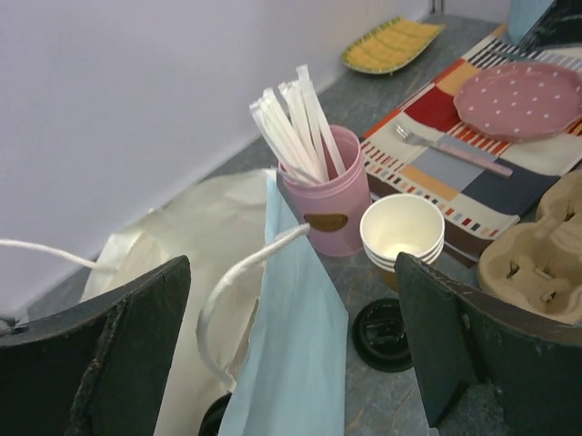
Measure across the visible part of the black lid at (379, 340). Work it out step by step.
Physical span ≈ 8.4 cm
Edge pixels: (371, 302), (387, 371)
Apparent span = √((387 - 371)² + (371 - 302)²) = 71 px
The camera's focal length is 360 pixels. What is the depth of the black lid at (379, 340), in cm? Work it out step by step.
Distance from the camera = focal length · physical span / apparent span = 360 · 8.4 / 71 = 42.6 cm
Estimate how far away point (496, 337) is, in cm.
7.6
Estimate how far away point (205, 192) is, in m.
0.297
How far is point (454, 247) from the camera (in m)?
0.478
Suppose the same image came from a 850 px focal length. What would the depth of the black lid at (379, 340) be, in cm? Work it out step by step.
Distance from the camera = focal length · physical span / apparent span = 850 · 8.4 / 71 = 100.6 cm
